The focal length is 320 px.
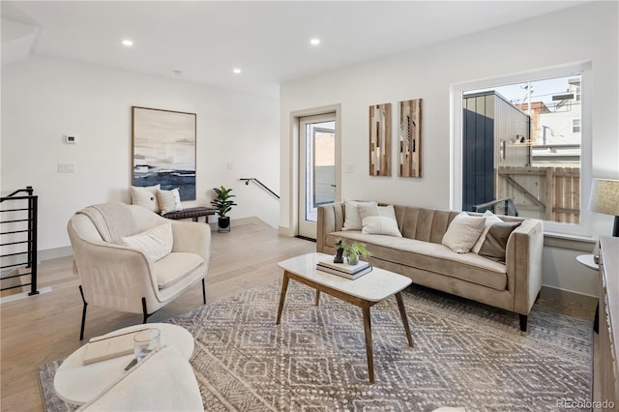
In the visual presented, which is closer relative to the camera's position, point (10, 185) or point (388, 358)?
point (388, 358)

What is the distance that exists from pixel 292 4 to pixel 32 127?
146 inches

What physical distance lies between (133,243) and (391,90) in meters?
3.43

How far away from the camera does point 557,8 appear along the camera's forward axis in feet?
9.41

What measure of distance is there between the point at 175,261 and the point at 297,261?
1.00m

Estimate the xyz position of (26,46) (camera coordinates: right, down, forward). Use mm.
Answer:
(-3131, -1761, 3557)

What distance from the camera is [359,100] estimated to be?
14.7 ft

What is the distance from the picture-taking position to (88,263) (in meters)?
2.18

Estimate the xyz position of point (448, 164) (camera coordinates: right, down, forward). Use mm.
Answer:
(1600, -474, 3705)

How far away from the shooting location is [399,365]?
2.01 m

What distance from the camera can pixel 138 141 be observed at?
5.06m

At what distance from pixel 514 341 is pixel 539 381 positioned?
1.47 ft

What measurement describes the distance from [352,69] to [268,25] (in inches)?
62.9

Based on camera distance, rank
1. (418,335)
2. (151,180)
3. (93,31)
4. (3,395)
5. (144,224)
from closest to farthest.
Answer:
(3,395) < (418,335) < (144,224) < (93,31) < (151,180)

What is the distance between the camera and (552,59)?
297cm

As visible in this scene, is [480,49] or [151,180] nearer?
[480,49]

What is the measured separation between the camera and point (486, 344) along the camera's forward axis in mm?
2254

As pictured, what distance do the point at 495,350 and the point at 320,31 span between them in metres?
3.32

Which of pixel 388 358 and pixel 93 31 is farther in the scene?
pixel 93 31

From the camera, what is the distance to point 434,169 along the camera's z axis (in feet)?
12.5

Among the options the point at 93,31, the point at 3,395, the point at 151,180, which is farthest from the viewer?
the point at 151,180

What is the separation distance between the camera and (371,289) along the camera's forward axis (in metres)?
2.03

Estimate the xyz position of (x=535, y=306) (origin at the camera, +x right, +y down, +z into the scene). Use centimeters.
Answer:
(205, 91, 291)
